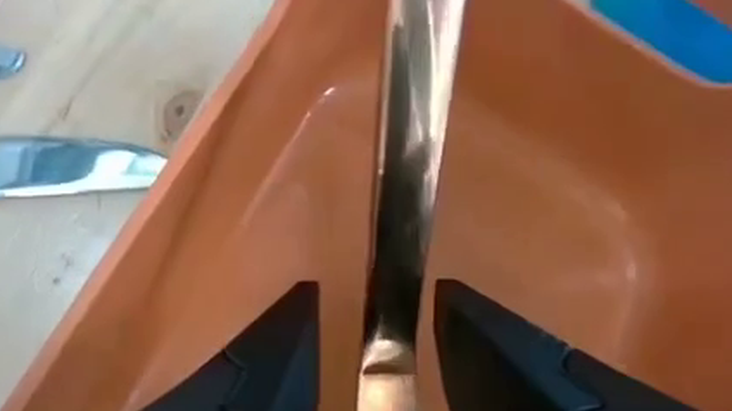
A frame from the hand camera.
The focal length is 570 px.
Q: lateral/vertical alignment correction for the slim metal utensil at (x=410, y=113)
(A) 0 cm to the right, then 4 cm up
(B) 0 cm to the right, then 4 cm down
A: (A)
